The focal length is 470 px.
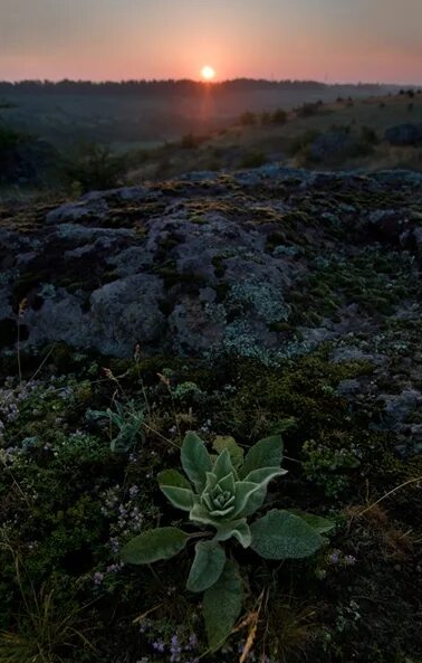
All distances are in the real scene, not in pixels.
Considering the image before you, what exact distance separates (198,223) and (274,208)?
6.11ft

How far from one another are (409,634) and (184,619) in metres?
1.47

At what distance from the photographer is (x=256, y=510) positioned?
3.47 metres

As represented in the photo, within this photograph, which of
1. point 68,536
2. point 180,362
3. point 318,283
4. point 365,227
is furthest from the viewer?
point 365,227

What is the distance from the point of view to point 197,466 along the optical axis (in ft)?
12.1

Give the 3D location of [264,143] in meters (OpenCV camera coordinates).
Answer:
(5.11, -18.00, 46.34)

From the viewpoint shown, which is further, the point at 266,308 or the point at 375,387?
the point at 266,308

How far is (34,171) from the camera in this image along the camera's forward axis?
1094 inches

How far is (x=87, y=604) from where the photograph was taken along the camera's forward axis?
320cm

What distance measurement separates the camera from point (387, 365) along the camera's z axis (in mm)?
5197

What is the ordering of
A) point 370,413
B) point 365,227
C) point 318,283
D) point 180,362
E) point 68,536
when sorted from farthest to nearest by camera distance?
point 365,227 > point 318,283 > point 180,362 > point 370,413 > point 68,536

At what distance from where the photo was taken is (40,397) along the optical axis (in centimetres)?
515

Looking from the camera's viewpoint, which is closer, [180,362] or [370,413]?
[370,413]

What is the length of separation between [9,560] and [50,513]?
1.44 feet

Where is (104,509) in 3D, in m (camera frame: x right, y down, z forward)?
(-0.87, 1.44, 3.78)

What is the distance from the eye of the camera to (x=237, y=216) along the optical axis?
8.00 metres

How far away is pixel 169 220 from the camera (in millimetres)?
7512

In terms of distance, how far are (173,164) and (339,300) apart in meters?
39.4

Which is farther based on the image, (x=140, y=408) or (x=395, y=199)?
(x=395, y=199)

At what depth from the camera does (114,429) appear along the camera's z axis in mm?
4534

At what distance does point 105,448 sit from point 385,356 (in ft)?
10.8

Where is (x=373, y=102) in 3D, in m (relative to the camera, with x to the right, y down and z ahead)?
(20.45, -28.73, 60.72)

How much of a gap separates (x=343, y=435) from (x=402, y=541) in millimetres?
1067
